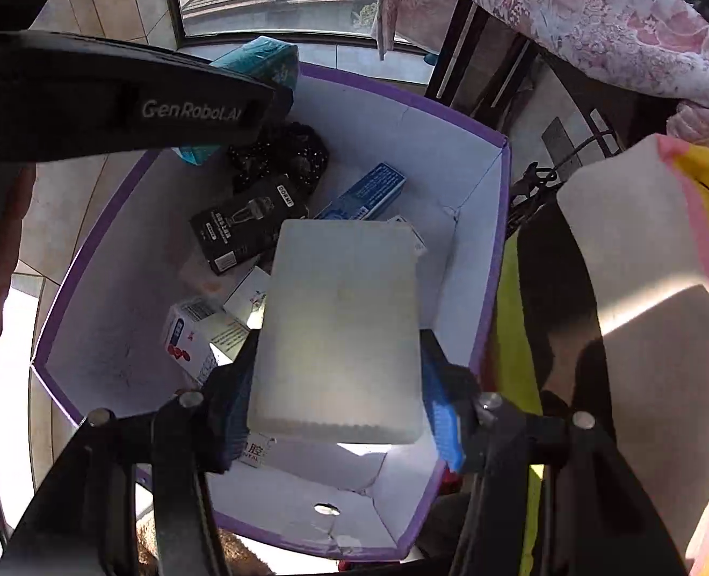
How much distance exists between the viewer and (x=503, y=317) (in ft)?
0.509

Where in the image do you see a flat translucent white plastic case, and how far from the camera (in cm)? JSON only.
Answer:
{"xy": [337, 327], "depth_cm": 11.2}

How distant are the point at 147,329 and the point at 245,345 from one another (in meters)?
0.177

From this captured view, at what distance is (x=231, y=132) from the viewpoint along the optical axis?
66 millimetres

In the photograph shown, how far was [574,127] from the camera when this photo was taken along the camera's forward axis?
56.5 centimetres

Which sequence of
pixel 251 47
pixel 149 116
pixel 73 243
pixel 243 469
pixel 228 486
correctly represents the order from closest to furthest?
pixel 149 116, pixel 251 47, pixel 228 486, pixel 243 469, pixel 73 243

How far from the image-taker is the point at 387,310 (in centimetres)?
11.4

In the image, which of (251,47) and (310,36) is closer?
(251,47)

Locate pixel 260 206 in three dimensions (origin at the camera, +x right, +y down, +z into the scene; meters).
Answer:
(-0.065, -0.056, 0.219)

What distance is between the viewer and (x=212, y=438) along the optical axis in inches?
2.86

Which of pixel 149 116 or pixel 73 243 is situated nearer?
pixel 149 116

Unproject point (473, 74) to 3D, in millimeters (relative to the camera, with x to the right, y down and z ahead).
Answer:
(285, -487, 618)

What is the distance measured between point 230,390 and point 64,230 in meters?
0.876

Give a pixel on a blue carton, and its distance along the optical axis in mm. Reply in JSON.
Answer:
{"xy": [363, 195], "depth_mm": 268}

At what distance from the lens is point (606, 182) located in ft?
0.272

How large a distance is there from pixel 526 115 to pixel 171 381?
3.154ft

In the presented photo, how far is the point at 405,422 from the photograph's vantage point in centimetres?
9.9

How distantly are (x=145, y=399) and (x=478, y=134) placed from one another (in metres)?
0.330

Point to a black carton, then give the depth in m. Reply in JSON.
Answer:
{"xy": [243, 225], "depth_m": 0.213}

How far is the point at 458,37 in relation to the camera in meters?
0.513
